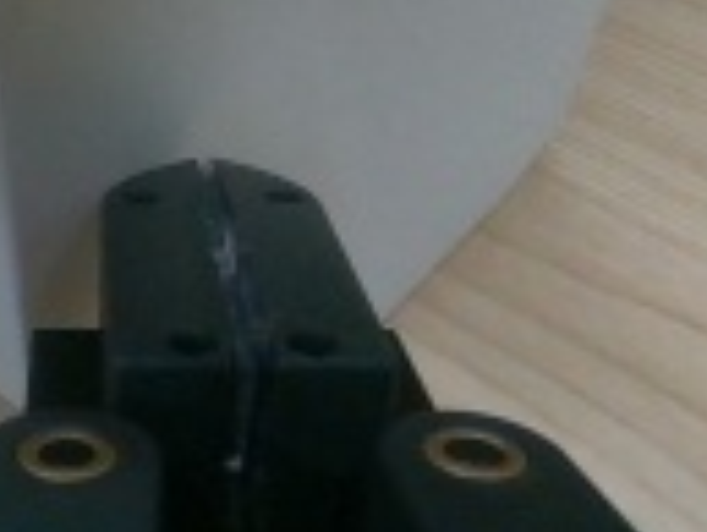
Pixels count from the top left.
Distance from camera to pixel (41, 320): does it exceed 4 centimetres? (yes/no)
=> Yes.
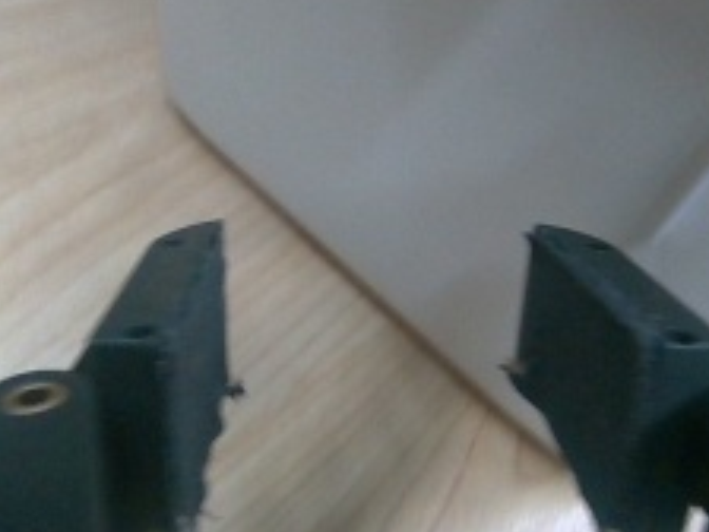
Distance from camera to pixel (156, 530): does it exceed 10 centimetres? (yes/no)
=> No.
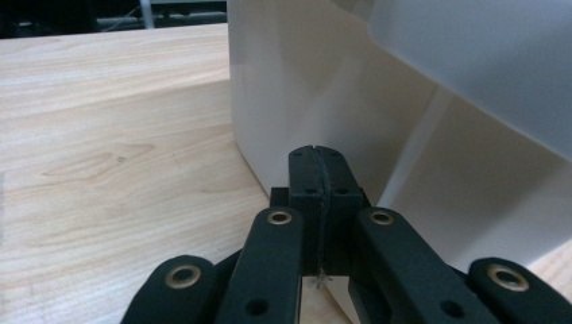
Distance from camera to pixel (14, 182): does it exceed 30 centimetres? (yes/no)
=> No.
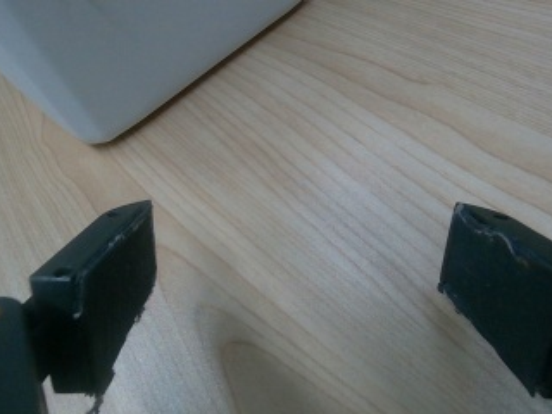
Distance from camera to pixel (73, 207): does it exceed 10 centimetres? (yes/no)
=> Yes.
